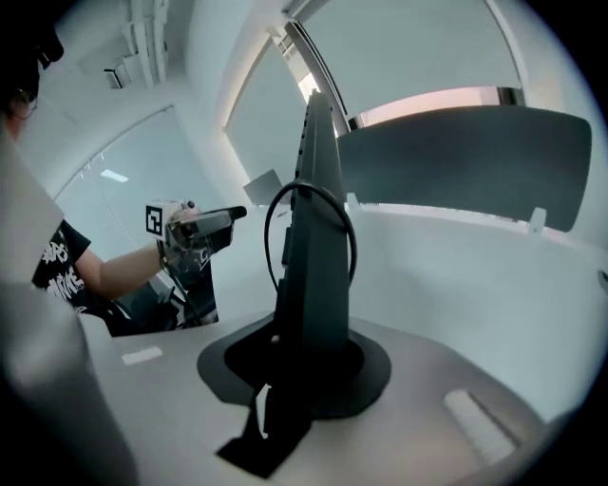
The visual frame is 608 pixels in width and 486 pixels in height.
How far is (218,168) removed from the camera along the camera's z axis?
4.449 ft

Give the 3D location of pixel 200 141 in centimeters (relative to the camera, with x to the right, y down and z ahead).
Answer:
(-109.2, -105.2, 115.4)

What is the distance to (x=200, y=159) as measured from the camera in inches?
48.30

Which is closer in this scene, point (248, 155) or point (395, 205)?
point (395, 205)

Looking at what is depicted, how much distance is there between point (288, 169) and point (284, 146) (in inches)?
6.21

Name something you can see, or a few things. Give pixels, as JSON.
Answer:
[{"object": "keyboard", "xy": [313, 236]}]

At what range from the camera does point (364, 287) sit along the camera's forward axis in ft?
0.806

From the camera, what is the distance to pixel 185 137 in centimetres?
104.2

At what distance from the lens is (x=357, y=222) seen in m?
0.424

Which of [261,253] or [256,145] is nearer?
[261,253]

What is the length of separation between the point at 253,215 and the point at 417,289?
111.6 centimetres

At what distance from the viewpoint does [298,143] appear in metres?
0.718

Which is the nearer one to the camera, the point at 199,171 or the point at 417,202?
the point at 417,202

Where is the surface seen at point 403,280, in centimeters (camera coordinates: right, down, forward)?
(17.6, 7.1, 21.8)

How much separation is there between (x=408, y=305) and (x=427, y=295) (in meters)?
0.036

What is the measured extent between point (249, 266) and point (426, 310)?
19.51 inches

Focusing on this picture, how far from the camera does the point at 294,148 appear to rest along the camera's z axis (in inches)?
30.01

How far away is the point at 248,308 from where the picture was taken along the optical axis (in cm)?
32.0
